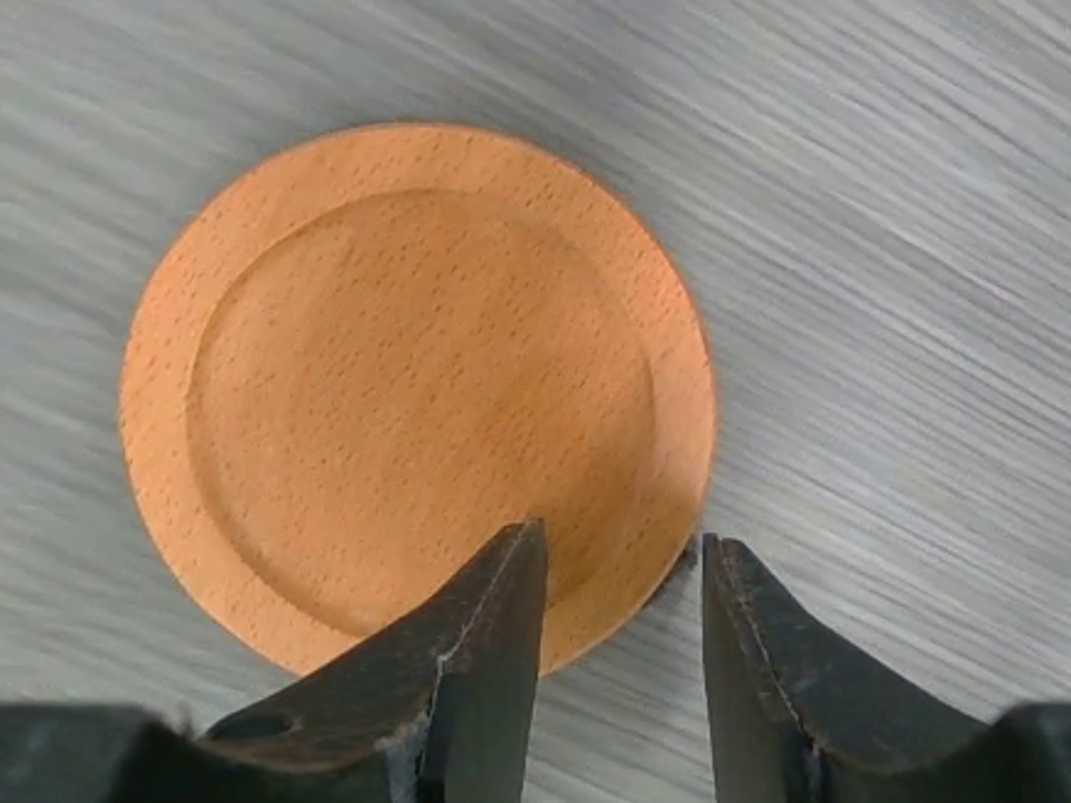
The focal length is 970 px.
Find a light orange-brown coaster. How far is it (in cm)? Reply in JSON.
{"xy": [413, 342], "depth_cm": 14.0}
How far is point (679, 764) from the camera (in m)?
0.167
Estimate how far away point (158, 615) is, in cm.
15.1
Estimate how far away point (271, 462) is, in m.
0.141
